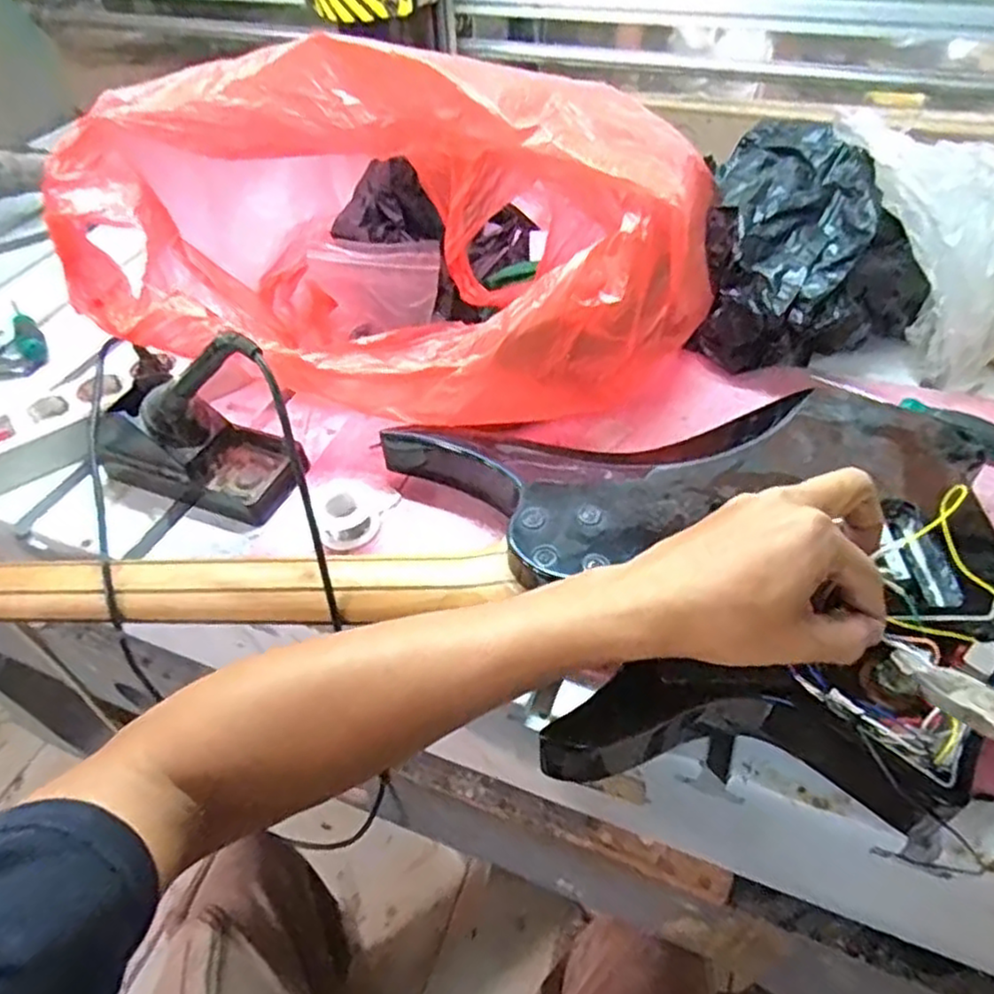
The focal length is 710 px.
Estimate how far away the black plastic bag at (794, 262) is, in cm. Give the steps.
Endpoints: (805, 122), (805, 366)
Physical size ≈ 20.4 cm
Apparent size = 366 - 122 = 244 px
Distance from the camera = focal length × physical size / apparent size = 710 × 20.4 / 244 = 59.4 cm
